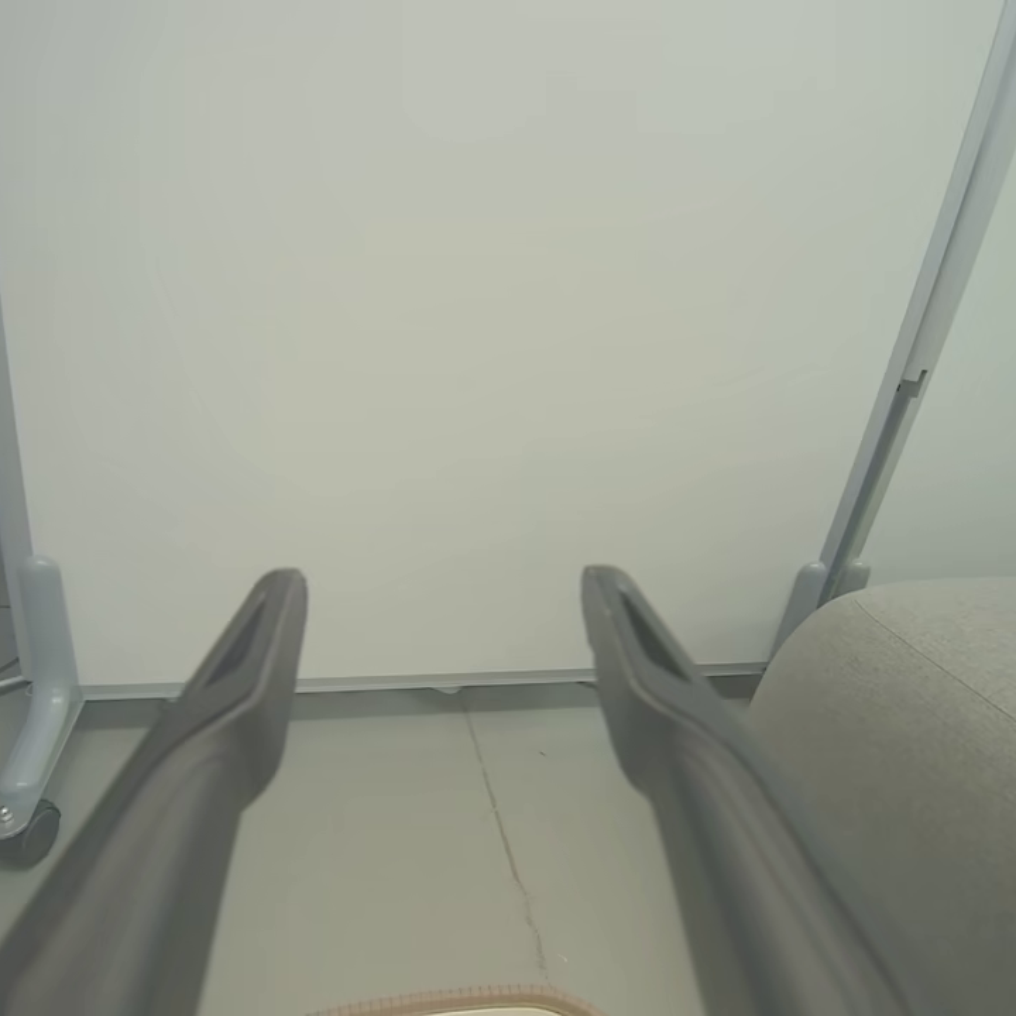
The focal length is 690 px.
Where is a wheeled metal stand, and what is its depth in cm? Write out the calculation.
Location: (26, 816)
Endpoints: (21, 866), (58, 567)
Apparent span = √((58 − 21)² + (866 − 567)²) = 301 px
Actual span ≈ 27.8 cm
Depth = focal length × actual span ÷ apparent span = 690 × 27.8 ÷ 301 = 63.7 cm
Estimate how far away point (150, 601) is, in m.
0.739
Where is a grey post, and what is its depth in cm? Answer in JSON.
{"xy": [816, 576], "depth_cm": 94.0}
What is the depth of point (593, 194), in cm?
65.8
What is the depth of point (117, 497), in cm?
68.2
